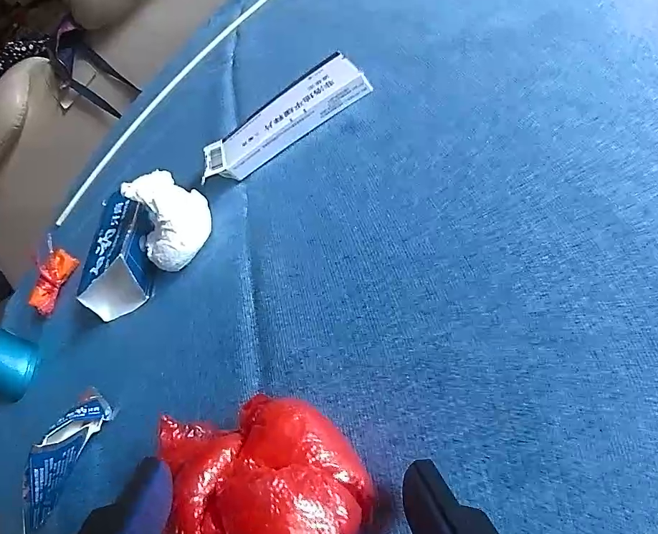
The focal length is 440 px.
Operator: Which one is closer to the lens, the surface at x=181, y=113 or the red plastic bag at x=269, y=485, in this image?
Robot: the red plastic bag at x=269, y=485
Operator: Report the depth value at the surface at x=274, y=462.
Robot: 11.4 cm
Operator: Of the two, the surface at x=92, y=13 and the surface at x=454, y=416, which is closest to the camera?
Robot: the surface at x=454, y=416
